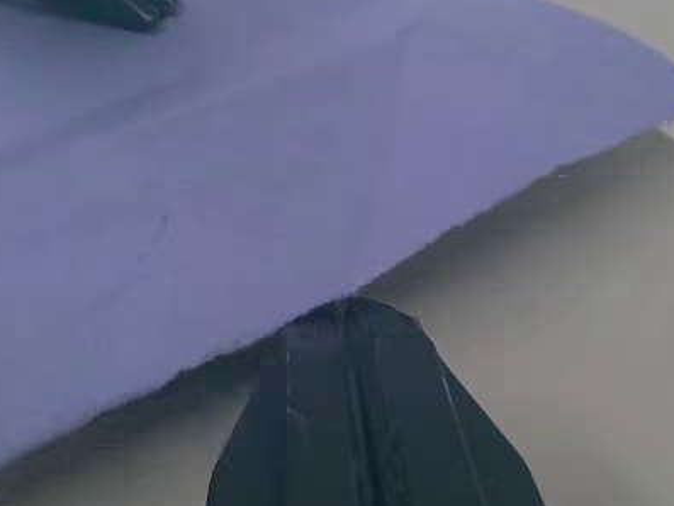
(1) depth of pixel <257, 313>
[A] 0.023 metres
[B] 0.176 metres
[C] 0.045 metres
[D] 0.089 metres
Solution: D
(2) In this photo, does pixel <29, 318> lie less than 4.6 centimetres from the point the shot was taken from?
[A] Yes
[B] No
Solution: B
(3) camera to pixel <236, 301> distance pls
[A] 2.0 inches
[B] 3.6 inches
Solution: B
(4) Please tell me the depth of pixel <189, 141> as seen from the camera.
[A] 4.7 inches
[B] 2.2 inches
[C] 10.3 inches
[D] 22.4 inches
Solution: A
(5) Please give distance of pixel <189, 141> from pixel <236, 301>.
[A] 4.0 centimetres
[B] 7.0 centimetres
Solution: A
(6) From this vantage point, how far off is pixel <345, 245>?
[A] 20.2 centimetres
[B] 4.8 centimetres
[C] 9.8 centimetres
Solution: C
